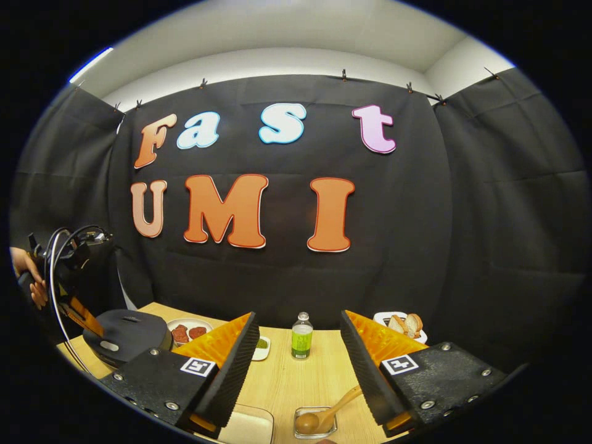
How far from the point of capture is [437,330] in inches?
23.11

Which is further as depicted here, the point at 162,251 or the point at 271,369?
the point at 162,251

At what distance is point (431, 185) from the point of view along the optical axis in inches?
26.41

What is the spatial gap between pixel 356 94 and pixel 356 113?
5.39 inches

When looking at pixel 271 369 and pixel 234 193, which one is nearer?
pixel 271 369

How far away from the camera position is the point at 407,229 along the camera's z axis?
0.683 meters

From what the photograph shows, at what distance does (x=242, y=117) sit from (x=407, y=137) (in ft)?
2.338

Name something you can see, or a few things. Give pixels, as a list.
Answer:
- wooden spoon (327, 414)

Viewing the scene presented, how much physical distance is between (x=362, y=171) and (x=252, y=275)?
619mm

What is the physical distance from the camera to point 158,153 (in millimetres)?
721

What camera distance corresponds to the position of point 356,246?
0.700 m

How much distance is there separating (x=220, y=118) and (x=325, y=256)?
2.603 ft

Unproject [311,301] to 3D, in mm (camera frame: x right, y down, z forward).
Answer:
(59, 353, 712)

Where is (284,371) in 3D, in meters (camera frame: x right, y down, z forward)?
(-0.035, 0.487, 0.411)

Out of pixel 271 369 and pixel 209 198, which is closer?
pixel 271 369

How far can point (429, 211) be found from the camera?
2.208ft

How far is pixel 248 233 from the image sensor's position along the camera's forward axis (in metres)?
0.717

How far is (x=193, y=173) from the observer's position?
71.8 cm
